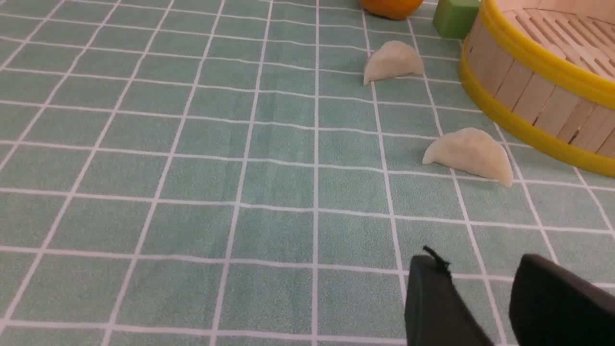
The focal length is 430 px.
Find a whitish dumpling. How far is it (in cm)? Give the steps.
Position in the image: (464, 150)
Edges: (433, 142), (509, 162)
Size in pixels = √((509 - 433)² + (162 - 142)²) = 79 px
Actual size ≈ 5.1 cm
Depth = focal length · actual size / size in pixels = 430 · 5.1 / 79 = 27.8 cm
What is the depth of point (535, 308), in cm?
10.1
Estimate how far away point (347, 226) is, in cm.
25.4
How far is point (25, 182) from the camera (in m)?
0.25
